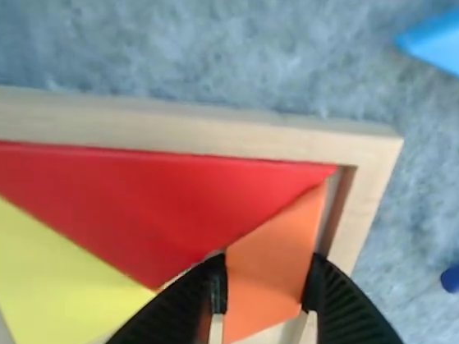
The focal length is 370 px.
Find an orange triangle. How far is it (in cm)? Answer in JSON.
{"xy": [270, 259], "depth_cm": 10.9}
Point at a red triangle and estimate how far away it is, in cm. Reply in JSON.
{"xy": [149, 202], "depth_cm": 9.5}
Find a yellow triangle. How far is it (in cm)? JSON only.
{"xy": [52, 287], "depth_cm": 11.2}
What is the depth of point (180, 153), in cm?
8.8
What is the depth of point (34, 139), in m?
0.083
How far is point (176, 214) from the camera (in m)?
0.098
